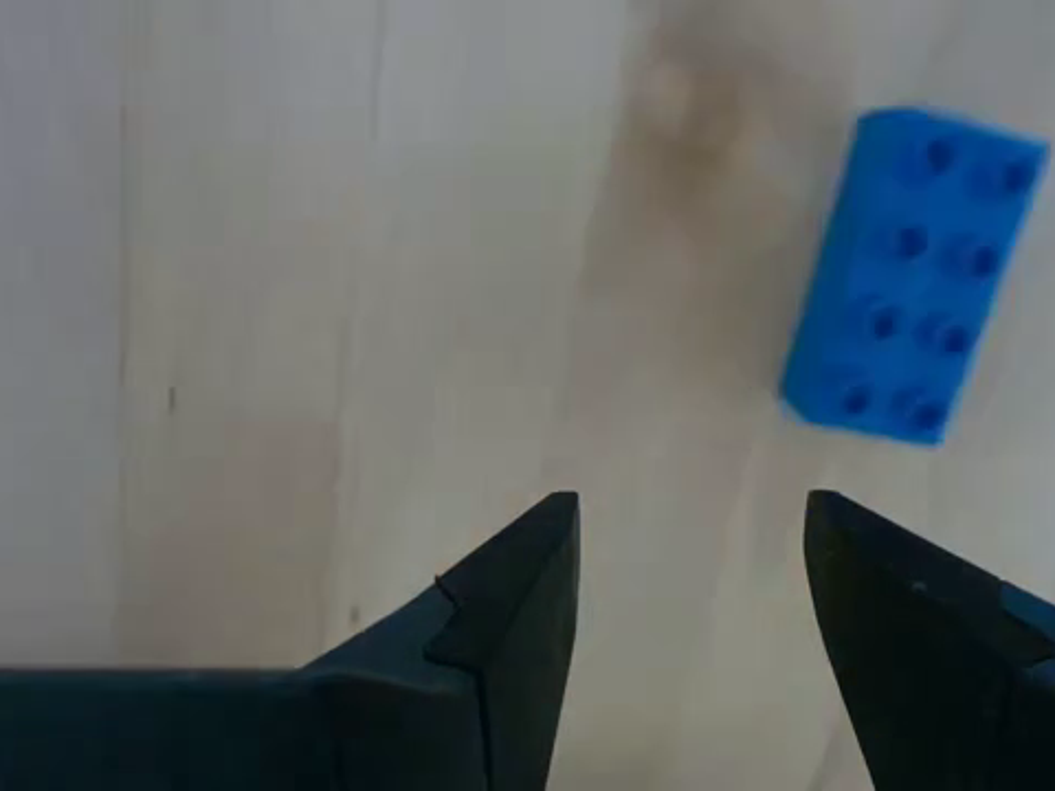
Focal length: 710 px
In reality, the blue oblong block at (917, 277) is 4 centimeters wide.
From one end to the other, the blue oblong block at (917, 277) is roughly 7 centimeters.
Along the camera's viewing axis, the blue oblong block at (917, 277) is 14 centimeters out.
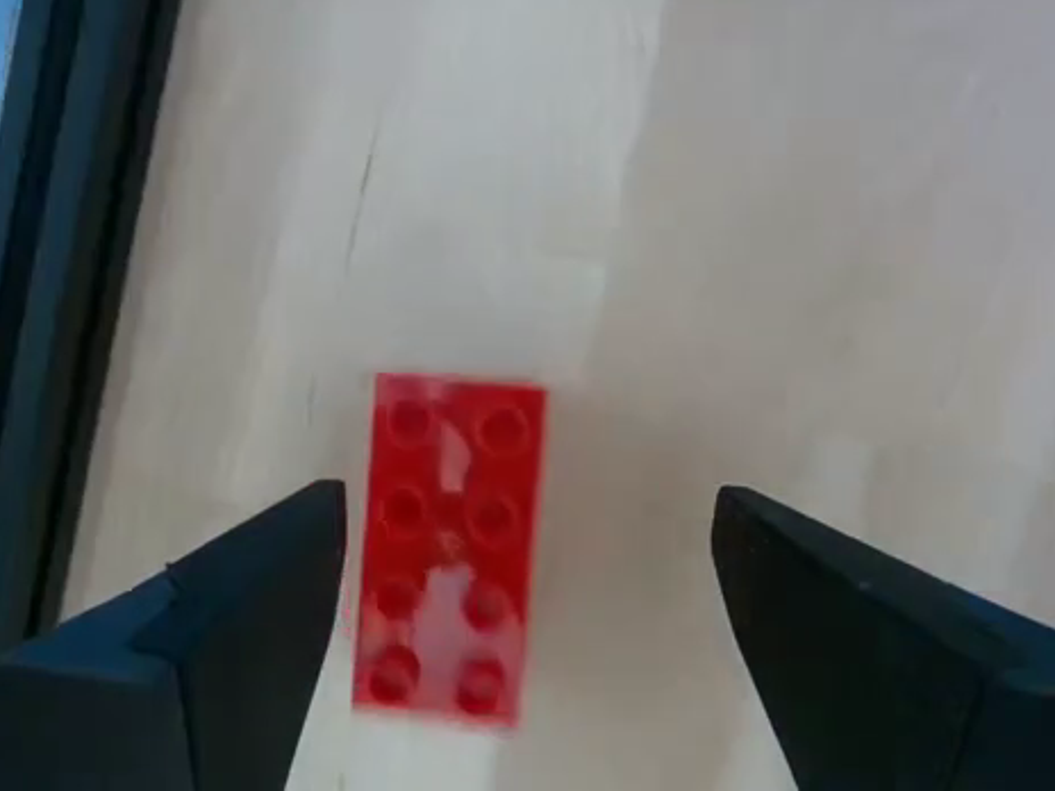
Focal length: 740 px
In reality, the red oblong block at (458, 548) is 3 centimeters wide.
From one end to the other, the red oblong block at (458, 548) is roughly 6 centimeters.
Along the camera's viewing axis, the red oblong block at (458, 548) is 13 centimeters out.
